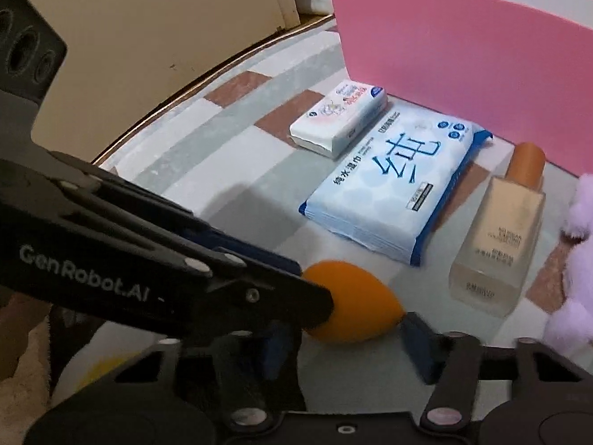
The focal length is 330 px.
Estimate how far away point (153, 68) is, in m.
0.336
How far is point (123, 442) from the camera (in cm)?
4.1
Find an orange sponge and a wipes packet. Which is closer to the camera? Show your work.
Orange sponge: pixel (368, 310), depth ≈ 14.3 cm
Wipes packet: pixel (385, 196), depth ≈ 19.0 cm
Comparison: 14.3 < 19.0
Answer: orange sponge
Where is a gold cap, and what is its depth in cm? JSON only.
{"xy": [526, 166], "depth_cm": 17.2}
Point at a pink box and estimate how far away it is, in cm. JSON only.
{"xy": [514, 49], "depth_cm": 15.9}
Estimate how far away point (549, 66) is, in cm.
15.0
